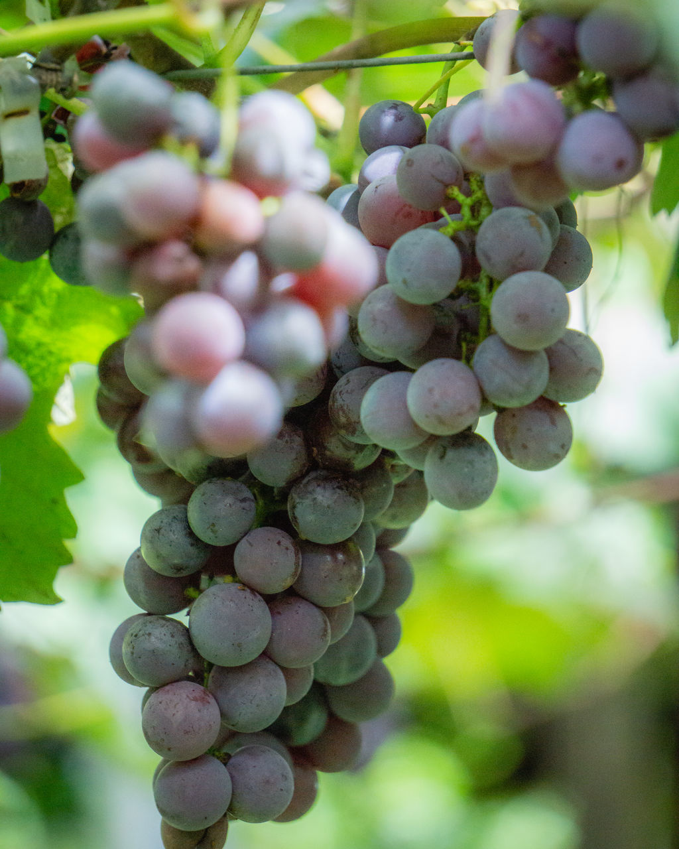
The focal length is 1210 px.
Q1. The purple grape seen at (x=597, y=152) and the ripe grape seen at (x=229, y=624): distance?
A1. The distance of the purple grape seen at (x=597, y=152) from the ripe grape seen at (x=229, y=624) is about 15 cm.

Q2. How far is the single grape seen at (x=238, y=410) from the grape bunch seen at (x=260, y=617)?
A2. The distance separating the single grape seen at (x=238, y=410) and the grape bunch seen at (x=260, y=617) is roughly 8 cm.

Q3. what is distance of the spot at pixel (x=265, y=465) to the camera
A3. Measured from the camera, the spot at pixel (x=265, y=465) is 31 cm away.

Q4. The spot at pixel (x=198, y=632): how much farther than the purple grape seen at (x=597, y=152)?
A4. Along the optical axis, the spot at pixel (x=198, y=632) is offset behind the purple grape seen at (x=597, y=152) by 6 cm.

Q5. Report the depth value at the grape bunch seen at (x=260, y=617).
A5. In camera coordinates, the grape bunch seen at (x=260, y=617) has a depth of 31 cm.

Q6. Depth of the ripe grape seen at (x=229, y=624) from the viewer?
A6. The distance between the lens and the ripe grape seen at (x=229, y=624) is 31 cm.

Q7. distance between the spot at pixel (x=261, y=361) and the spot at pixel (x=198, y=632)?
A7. The 3D distance between the spot at pixel (x=261, y=361) and the spot at pixel (x=198, y=632) comes to 9 cm.

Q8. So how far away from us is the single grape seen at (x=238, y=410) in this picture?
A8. The camera's distance to the single grape seen at (x=238, y=410) comes out to 24 cm.

